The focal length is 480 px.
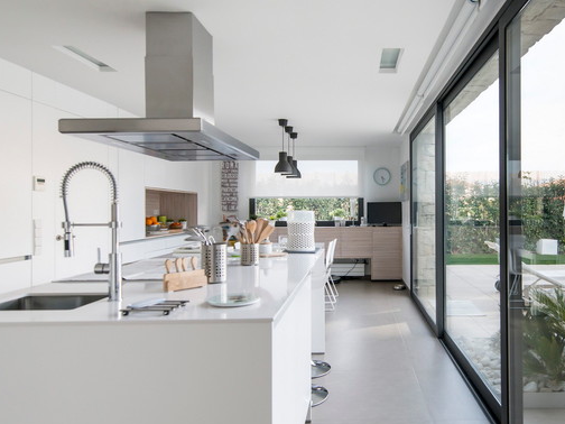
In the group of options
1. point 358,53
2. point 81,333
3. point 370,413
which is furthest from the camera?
point 358,53

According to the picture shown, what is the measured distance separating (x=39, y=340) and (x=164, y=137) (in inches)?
62.5

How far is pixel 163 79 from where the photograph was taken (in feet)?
9.86

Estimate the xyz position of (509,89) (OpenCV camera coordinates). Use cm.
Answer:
(112, -61, 220)

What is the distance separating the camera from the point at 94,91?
4.86 metres

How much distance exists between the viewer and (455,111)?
3.79m

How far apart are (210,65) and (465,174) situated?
6.36 ft

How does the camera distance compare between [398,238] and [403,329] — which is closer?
[403,329]

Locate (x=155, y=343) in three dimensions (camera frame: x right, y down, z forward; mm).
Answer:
(-398, 434, 1681)

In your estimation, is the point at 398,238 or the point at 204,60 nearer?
the point at 204,60

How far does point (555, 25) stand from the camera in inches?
69.0

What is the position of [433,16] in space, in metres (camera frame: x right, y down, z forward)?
(0.92, -1.18, 2.76)

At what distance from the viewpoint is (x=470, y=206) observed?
3256mm

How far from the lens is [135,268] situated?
10.7 ft

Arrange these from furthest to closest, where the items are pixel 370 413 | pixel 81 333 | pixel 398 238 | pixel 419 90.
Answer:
pixel 398 238, pixel 419 90, pixel 370 413, pixel 81 333

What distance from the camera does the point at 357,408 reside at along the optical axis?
2.94 meters

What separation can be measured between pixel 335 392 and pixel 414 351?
1.09m

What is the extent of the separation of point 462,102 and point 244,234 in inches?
75.8

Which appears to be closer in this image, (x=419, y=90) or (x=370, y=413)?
(x=370, y=413)

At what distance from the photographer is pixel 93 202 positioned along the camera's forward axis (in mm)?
5066

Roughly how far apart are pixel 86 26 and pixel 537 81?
267cm

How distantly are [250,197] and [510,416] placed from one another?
6.75 m

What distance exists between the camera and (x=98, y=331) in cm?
171
